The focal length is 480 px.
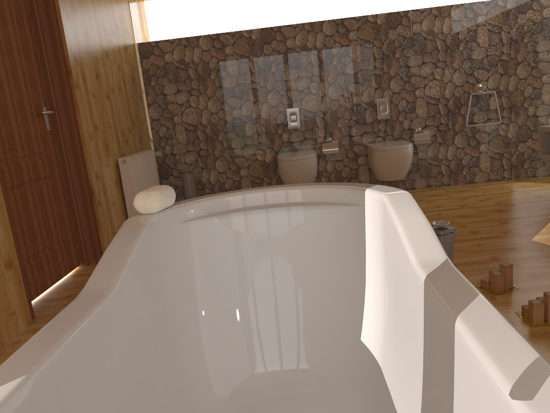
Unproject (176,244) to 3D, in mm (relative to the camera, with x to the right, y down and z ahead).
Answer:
(-320, 124, 1555)

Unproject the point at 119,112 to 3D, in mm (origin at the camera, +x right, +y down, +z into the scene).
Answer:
(-1319, -795, 4040)

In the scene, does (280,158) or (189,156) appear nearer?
(280,158)

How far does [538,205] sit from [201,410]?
3281mm

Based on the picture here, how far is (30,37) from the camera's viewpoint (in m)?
3.05

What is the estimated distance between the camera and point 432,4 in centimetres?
443

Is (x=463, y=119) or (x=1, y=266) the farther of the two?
(x=463, y=119)

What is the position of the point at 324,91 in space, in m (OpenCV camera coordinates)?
(0.48, -1.12, 4.64)

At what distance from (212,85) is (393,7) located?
1857mm

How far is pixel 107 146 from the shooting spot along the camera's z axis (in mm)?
3722

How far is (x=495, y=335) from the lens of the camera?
742 mm

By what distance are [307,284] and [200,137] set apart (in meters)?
3.36

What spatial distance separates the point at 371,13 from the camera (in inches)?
176

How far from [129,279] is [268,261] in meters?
0.60

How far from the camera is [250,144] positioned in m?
4.78

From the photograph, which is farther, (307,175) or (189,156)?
(189,156)

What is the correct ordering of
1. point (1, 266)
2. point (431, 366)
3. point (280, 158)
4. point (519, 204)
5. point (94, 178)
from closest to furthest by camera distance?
point (431, 366) → point (1, 266) → point (94, 178) → point (519, 204) → point (280, 158)

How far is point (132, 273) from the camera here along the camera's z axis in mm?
1256

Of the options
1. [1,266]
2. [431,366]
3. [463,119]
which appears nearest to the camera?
[431,366]

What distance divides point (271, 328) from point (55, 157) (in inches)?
88.6

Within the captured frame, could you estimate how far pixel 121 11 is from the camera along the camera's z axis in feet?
14.2

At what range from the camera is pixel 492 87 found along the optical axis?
15.0 feet

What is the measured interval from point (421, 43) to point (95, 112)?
3.01 meters
